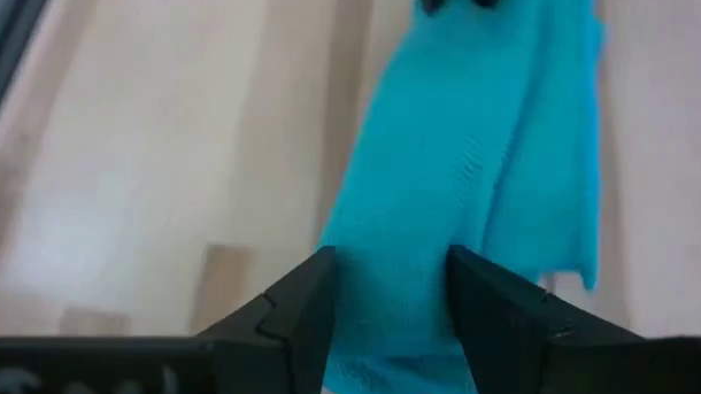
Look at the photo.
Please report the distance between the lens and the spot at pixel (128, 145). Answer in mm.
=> 135mm
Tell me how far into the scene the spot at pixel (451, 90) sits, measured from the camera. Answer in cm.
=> 13cm
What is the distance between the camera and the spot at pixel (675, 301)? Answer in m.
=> 0.11m
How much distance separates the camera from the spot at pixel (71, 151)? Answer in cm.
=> 14cm
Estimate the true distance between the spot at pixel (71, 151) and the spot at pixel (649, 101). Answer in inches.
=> 8in
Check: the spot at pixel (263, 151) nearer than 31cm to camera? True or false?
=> True
